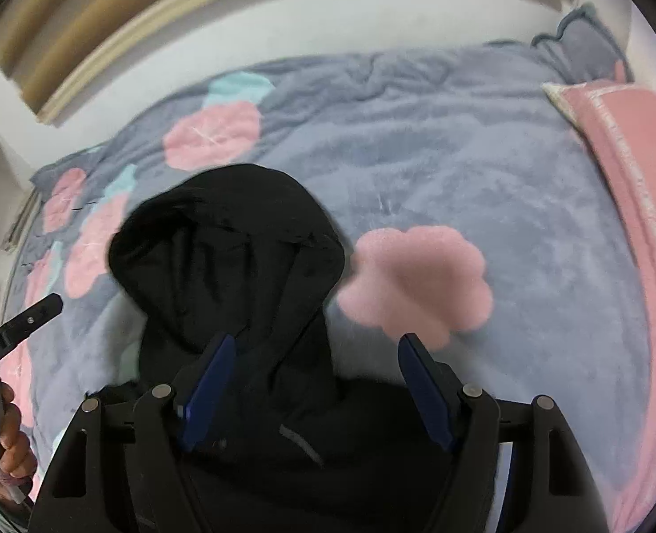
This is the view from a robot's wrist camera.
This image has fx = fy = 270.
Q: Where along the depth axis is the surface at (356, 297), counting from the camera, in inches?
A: Approx. 10.4 in.
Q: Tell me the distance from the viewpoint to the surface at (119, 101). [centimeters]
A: Approx. 43.3 cm.
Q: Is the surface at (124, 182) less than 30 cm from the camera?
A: No.
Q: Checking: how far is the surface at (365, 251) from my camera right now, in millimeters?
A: Approx. 283 mm.
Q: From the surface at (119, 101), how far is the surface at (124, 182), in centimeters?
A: Approx. 25.5 cm.
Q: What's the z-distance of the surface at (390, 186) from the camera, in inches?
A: Approx. 12.1 in.
